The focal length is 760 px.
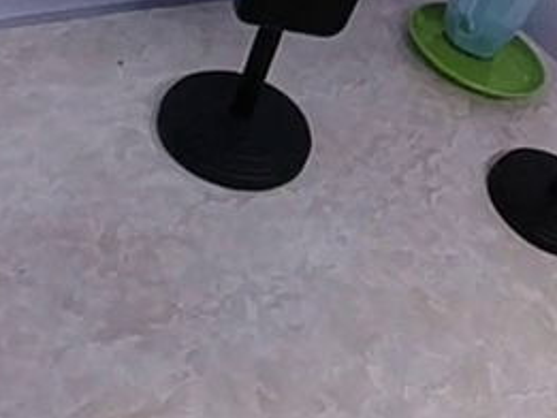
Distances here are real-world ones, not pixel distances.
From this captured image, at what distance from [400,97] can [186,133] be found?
0.720 ft

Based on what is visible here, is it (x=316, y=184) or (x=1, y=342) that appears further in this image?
(x=316, y=184)

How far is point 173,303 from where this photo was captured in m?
0.432

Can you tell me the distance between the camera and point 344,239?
0.509 meters

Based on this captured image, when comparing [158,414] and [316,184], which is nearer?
[158,414]

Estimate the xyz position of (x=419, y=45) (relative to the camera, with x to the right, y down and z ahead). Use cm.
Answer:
(13.3, -15.3, 69.2)

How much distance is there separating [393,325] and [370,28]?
1.141 feet

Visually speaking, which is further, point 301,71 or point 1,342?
point 301,71

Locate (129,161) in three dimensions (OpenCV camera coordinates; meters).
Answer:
(-0.100, -0.031, 0.497)

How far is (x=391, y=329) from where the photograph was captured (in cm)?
46.6

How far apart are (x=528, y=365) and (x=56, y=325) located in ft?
0.969

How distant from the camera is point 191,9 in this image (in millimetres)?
639

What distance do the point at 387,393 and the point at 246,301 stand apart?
9.9 cm

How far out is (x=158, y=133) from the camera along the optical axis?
1.713 ft

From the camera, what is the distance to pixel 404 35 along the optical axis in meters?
0.721

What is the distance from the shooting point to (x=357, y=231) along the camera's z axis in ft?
1.701

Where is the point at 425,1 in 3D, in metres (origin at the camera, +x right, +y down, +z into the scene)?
(0.161, -0.225, 0.789)

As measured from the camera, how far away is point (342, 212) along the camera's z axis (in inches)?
20.73

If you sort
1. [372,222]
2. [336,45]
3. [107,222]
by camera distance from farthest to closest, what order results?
[336,45]
[372,222]
[107,222]

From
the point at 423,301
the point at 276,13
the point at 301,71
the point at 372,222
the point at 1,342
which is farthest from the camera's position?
the point at 301,71

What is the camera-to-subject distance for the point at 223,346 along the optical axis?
0.422 metres

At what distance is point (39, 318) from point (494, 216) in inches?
13.71

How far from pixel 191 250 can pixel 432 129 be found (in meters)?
0.263
